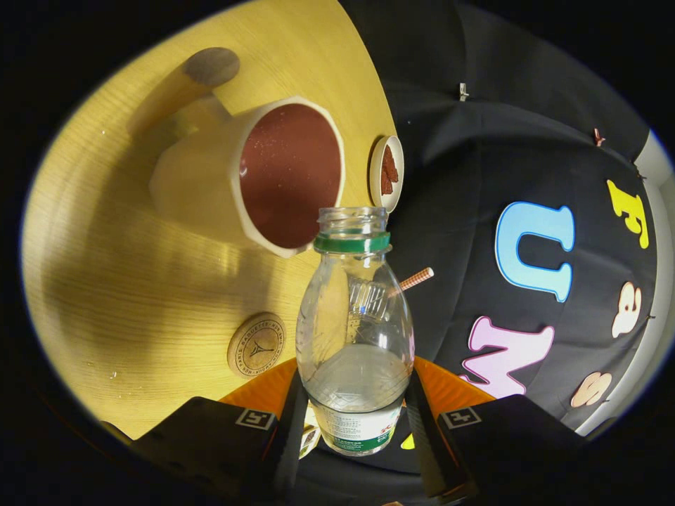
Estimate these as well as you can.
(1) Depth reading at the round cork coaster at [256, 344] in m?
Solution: 0.259
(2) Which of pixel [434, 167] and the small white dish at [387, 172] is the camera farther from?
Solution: pixel [434, 167]
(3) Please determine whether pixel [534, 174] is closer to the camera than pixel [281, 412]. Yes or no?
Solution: No
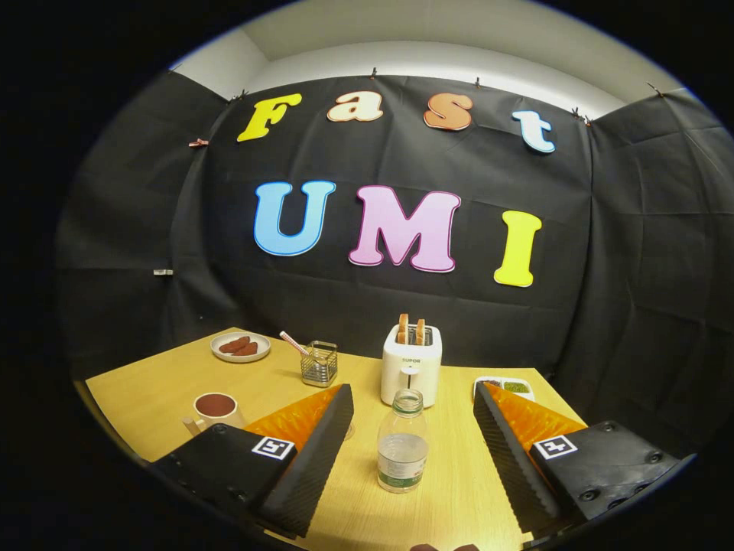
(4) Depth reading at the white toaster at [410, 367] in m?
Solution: 0.457
